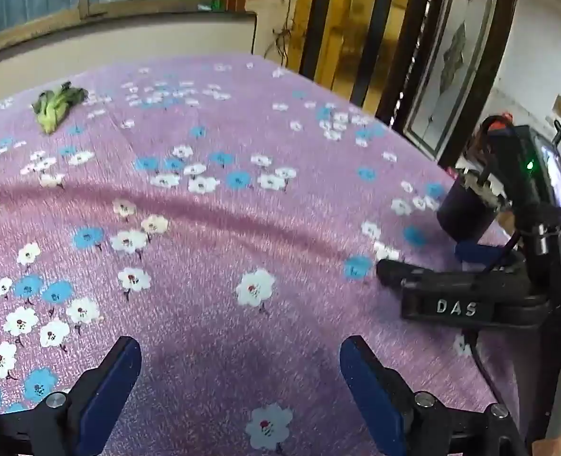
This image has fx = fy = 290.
**Question:** Give the depth of the spot at pixel column 137, row 254 relative to the camera. Use a full sentence.
**Answer:** The spot at pixel column 137, row 254 sits 6 in from the camera.

**Question:** What depth would a depth sensor at the camera report for the spot at pixel column 412, row 330? Use a full sentence.
**Answer:** The camera sees the spot at pixel column 412, row 330 at a depth of 6 in.

**Question:** How far away from the viewer does the spot at pixel column 401, row 201 sit? Use a full sentence.
**Answer:** The spot at pixel column 401, row 201 appears at a camera distance of 9 in.

**Question:** What's the depth of the spot at pixel column 32, row 324 in this frame? Use a full sentence.
**Answer:** Relative to the camera, the spot at pixel column 32, row 324 sits at a depth of 5 in.

**Question:** From where the camera stands, is the spot at pixel column 419, row 214 or the spot at pixel column 123, row 426 closer? Use a full sentence.
**Answer:** Between the spot at pixel column 419, row 214 and the spot at pixel column 123, row 426, the one that comes first in depth is the spot at pixel column 123, row 426.

**Question:** Tell me the distance from the viewpoint to the spot at pixel column 228, row 440. Use a full sentence.
**Answer:** The photo places the spot at pixel column 228, row 440 at a depth of 4 in.

**Question:** Calculate the distance from the spot at pixel column 419, row 214 to the spot at pixel column 228, row 440. Use a full sentence.
**Answer:** The 3D distance between the spot at pixel column 419, row 214 and the spot at pixel column 228, row 440 comes to 8 in.

